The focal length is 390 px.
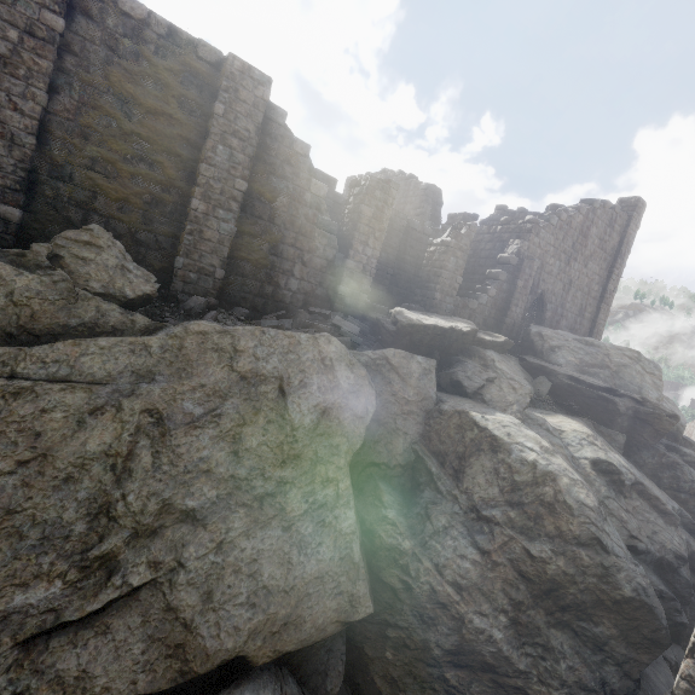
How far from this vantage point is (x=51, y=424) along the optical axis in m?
6.55

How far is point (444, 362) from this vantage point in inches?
545

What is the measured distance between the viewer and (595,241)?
22856 mm

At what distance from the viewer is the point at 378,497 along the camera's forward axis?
8843 mm

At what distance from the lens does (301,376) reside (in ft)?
27.8

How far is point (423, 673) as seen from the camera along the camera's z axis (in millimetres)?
7950

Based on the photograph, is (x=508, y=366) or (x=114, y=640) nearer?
(x=114, y=640)

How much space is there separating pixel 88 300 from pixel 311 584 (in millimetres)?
7100

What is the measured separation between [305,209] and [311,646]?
11515 mm

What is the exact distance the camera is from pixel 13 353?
6814mm

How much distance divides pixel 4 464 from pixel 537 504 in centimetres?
971

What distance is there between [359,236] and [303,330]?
4531 mm

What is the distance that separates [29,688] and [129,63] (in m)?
12.4

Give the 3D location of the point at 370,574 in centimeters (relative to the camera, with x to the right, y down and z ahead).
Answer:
(50, 479, 831)

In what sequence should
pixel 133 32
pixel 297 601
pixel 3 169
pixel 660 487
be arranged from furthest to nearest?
pixel 660 487 → pixel 133 32 → pixel 3 169 → pixel 297 601

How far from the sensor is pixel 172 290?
11.0 m

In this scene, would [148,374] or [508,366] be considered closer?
[148,374]

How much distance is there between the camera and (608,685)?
7.28 metres

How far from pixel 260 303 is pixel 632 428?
15.2 meters

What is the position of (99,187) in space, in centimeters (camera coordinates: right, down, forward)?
(-625, -405, 979)

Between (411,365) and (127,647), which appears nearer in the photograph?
(127,647)

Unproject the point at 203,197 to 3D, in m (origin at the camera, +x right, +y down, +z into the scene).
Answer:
(-4.02, -4.21, 10.80)

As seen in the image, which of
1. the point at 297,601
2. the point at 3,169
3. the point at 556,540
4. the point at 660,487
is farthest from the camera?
the point at 660,487
